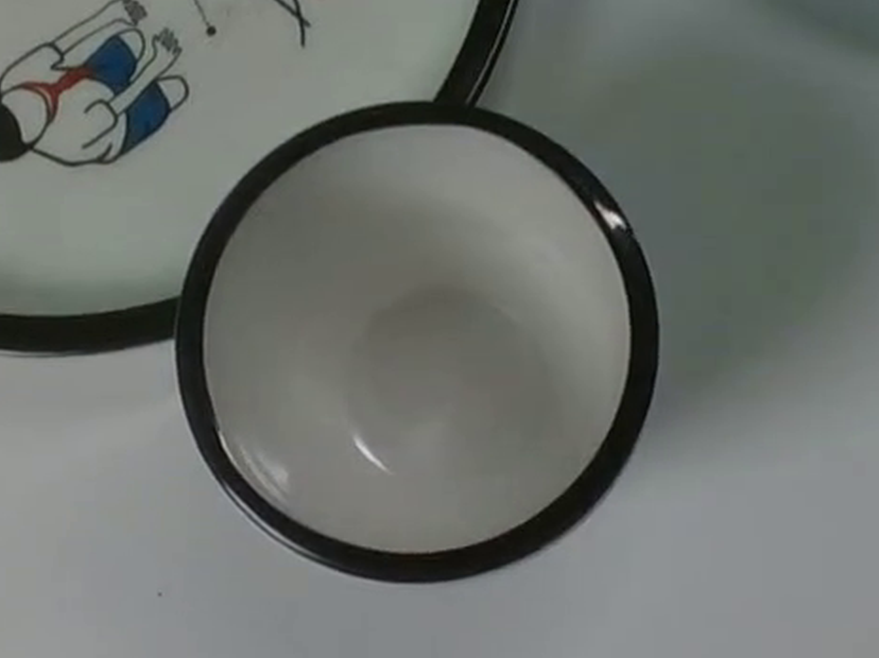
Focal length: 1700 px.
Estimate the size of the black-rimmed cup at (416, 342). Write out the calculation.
True size ≈ 7.7 cm
Opposite edges: (176, 342), (658, 342)
Size in the image = 658 − 176 = 482 px
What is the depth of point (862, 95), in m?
0.353
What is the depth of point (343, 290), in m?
0.307
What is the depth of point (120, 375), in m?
0.354
